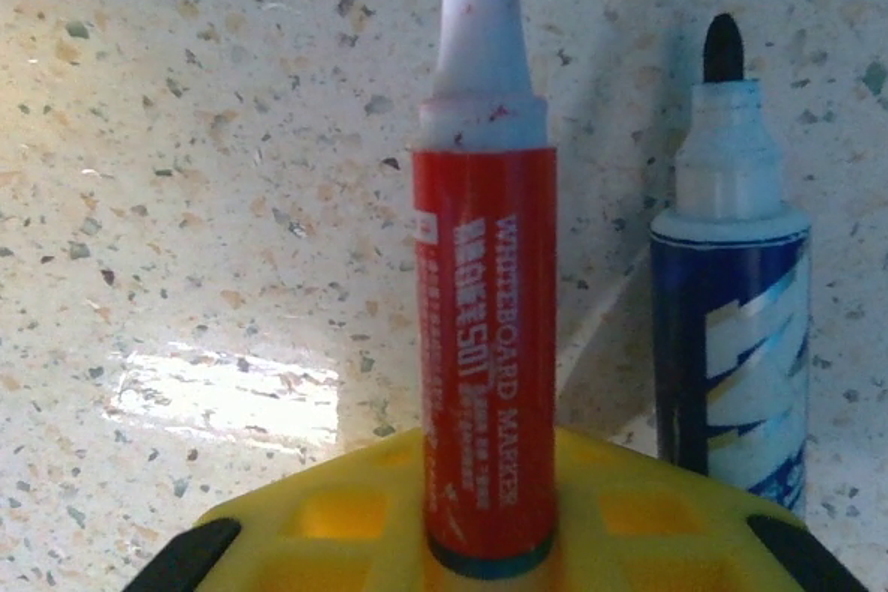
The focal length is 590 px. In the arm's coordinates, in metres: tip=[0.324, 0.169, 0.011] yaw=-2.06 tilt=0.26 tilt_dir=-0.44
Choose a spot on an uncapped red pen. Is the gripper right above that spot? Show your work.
Uncapped red pen: pixel (482, 322)
Where the gripper would land: (490, 453)
Error right in the image ~ -0.001 m
Error up in the image ~ 0.034 m
Image right, in the arm's axes = (cos(yaw), sin(yaw)) = (cos(-2.06), sin(-2.06)) = (-0.470, -0.883)
Image up, in the arm's axes = (-sin(yaw), cos(yaw)) = (0.883, -0.470)
Move = error right * image right + error up * image up = -0.001 * (-0.470, -0.883) + 0.034 * (0.883, -0.470) = (0.030, -0.015) m
New position = tip + move = (0.324, 0.169) + (0.030, -0.015) = (0.354, 0.154) m
Length of the move = sqrt(0.030**2 + (-0.015)**2) = 0.034 m
Lined up (within 0.02 m)? 0.034 >= 0.02, so no
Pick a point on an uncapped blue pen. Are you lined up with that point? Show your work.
Uncapped blue pen: pixel (731, 322)
Where the gripper would land: (490, 453)
Error right in the image ~ 0.029 m
Error up in the image ~ 0.029 m
Image right, in the arm's axes = (cos(yaw), sin(yaw)) = (cos(-2.06), sin(-2.06)) = (-0.470, -0.883)
Image up, in the arm's axes = (-sin(yaw), cos(yaw)) = (0.883, -0.470)
Move = error right * image right + error up * image up = 0.029 * (-0.470, -0.883) + 0.029 * (0.883, -0.470) = (0.012, -0.039) m
New position = tip + move = (0.324, 0.169) + (0.012, -0.039) = (0.336, 0.130) m
Length of the move = sqrt(0.012**2 + (-0.039)**2) = 0.041 m
Lined up (within 0.02 m)? 0.041 >= 0.02, so no
